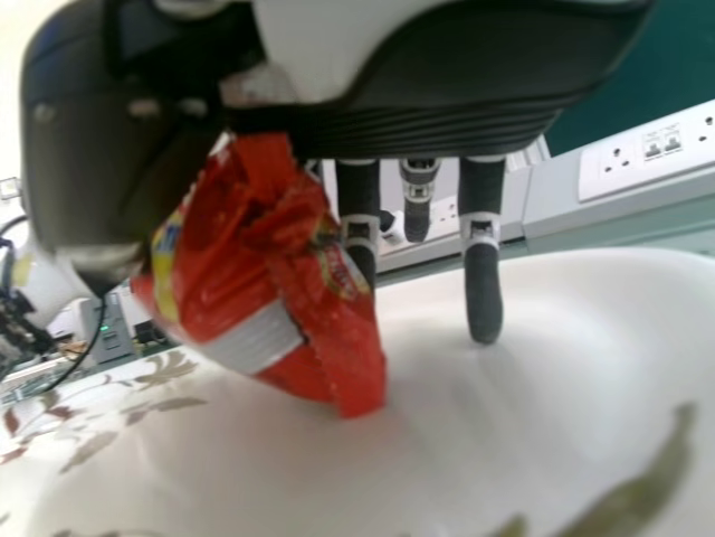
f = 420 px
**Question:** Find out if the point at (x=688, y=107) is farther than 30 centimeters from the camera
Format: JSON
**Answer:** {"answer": true}

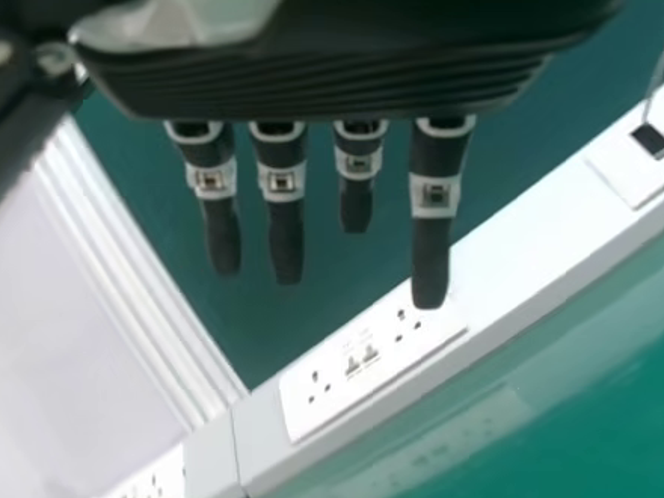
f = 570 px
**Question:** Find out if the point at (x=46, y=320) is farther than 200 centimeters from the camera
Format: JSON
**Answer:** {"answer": false}

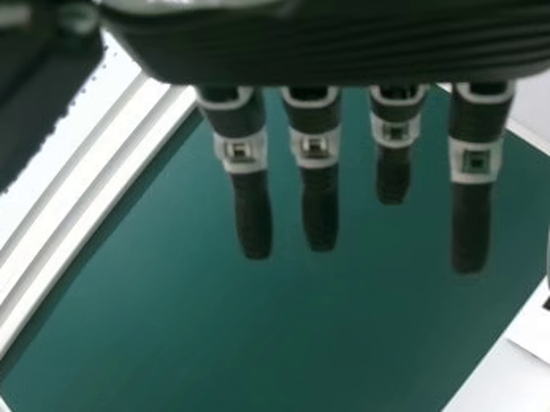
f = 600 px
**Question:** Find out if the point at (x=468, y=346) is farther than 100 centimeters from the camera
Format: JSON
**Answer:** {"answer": false}

